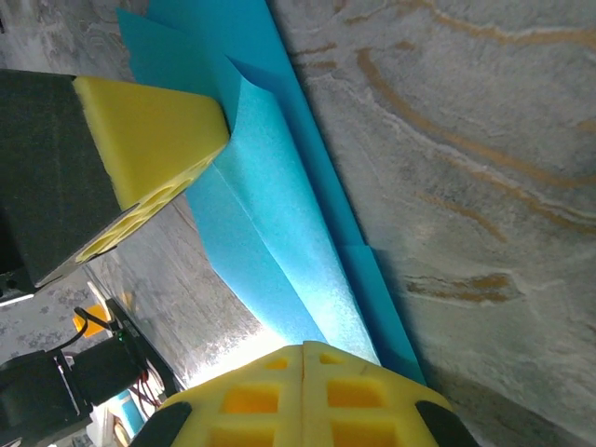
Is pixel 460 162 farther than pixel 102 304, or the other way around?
pixel 102 304

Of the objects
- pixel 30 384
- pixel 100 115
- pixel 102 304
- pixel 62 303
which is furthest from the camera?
pixel 62 303

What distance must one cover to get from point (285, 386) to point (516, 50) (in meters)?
0.068

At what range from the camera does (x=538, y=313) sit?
0.062m

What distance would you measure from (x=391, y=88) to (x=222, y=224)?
0.091 meters

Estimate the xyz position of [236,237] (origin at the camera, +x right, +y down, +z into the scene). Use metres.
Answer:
(-0.024, 0.005, 0.136)

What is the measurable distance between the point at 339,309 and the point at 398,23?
0.069 metres

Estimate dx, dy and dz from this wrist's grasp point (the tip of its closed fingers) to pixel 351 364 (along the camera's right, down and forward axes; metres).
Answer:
(0.010, -0.005, -0.016)

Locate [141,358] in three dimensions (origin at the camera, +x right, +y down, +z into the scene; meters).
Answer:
(-0.177, 0.150, 0.404)

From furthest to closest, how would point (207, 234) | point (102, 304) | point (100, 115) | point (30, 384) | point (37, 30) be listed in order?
point (102, 304)
point (30, 384)
point (37, 30)
point (207, 234)
point (100, 115)

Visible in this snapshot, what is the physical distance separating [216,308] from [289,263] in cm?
8.9

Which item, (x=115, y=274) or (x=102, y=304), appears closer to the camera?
(x=115, y=274)

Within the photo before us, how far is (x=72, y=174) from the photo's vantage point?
0.093m

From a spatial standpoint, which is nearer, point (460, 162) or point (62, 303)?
point (460, 162)

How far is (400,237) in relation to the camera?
0.079 meters

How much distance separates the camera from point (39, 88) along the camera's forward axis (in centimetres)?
8.9

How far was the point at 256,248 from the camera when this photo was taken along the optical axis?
126mm

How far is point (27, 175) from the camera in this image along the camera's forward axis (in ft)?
0.303

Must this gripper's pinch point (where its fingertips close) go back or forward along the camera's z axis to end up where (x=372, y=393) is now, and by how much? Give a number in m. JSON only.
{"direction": "back", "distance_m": 0.022}

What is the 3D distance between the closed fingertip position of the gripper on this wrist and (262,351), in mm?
72

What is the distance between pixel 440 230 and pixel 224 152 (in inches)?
2.92

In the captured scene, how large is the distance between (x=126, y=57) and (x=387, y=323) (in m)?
0.157

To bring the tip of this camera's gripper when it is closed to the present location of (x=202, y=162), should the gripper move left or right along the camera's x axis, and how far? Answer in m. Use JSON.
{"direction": "left", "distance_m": 0.031}

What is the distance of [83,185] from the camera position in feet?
0.307

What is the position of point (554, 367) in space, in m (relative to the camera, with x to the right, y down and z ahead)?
(0.045, 0.025, 0.063)

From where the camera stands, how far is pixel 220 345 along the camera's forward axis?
203 millimetres

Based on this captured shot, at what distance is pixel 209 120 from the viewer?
0.359 ft
